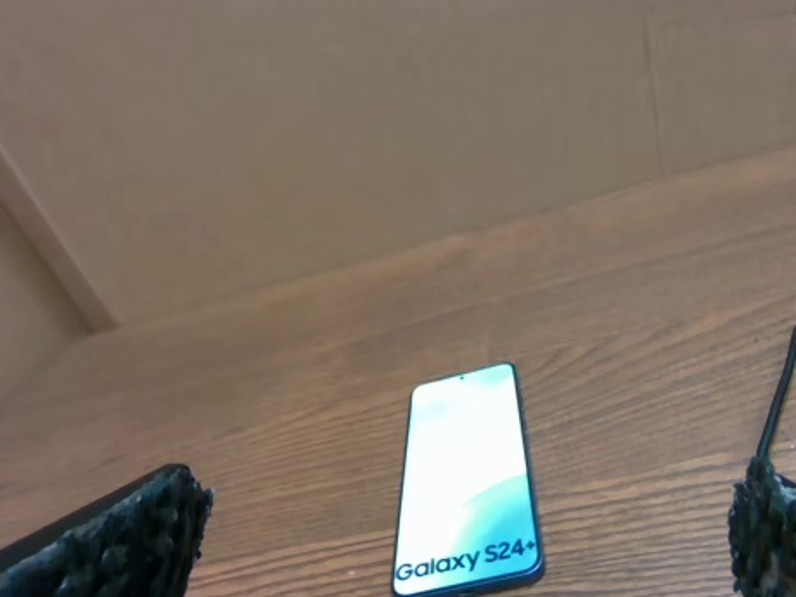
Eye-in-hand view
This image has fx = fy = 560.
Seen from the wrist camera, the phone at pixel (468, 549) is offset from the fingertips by 0.3 centimeters left.
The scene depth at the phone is 27.1 centimeters.
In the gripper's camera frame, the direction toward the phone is down.
